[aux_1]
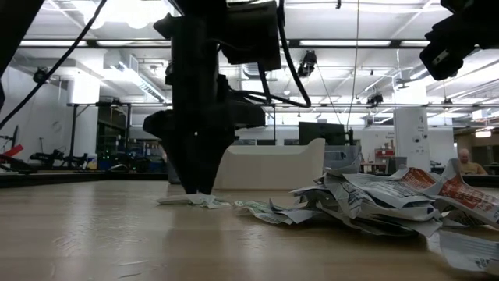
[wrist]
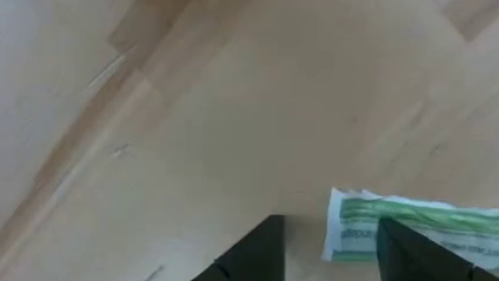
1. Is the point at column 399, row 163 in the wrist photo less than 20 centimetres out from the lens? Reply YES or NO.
YES.
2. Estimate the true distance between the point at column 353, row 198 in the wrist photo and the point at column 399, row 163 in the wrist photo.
1.5 centimetres.
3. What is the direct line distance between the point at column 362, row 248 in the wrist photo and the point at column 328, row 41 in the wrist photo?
5.8 centimetres.
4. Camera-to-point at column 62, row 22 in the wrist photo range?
10.3 centimetres.
